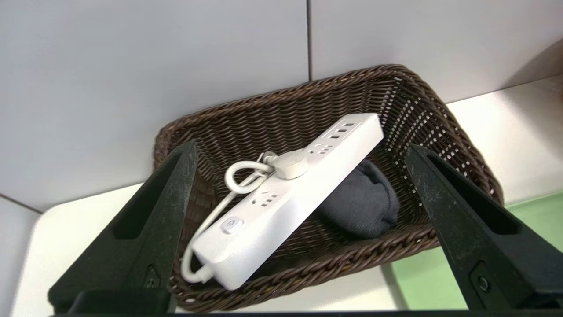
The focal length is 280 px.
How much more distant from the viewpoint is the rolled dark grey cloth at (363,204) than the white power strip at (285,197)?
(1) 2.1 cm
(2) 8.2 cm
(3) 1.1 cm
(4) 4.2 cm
4
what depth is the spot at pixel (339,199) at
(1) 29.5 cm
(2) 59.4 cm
1
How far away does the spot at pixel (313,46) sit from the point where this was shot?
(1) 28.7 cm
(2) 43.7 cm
1
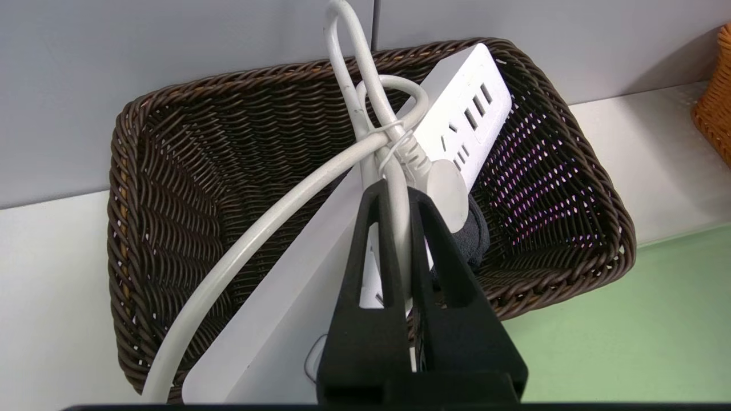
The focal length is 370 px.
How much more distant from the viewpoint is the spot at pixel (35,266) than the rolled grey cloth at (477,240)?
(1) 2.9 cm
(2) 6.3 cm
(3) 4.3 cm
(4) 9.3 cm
3
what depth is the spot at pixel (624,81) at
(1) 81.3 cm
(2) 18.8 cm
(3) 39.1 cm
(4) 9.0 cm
3
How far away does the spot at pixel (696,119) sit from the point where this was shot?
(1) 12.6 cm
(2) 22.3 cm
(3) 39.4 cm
3
